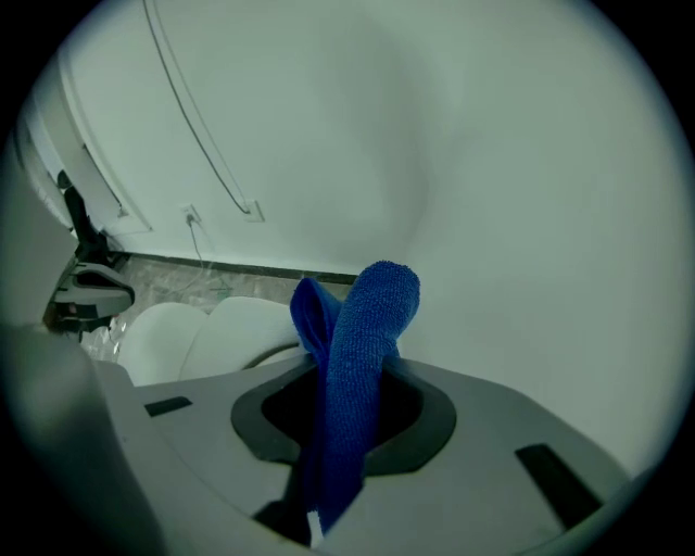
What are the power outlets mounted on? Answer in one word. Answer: Wall
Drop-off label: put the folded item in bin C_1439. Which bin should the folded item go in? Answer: The folded item should go in bin C_1439.
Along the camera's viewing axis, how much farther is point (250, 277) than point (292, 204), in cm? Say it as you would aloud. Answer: thirty-four centimetres
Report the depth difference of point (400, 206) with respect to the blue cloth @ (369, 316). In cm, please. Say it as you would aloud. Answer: thirty-eight centimetres
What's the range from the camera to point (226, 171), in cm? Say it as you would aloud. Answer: forty centimetres
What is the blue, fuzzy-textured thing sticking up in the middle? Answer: A folded cloth
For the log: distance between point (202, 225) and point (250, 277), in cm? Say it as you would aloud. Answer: thirty-seven centimetres
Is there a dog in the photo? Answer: No, there is no dog in the photo.
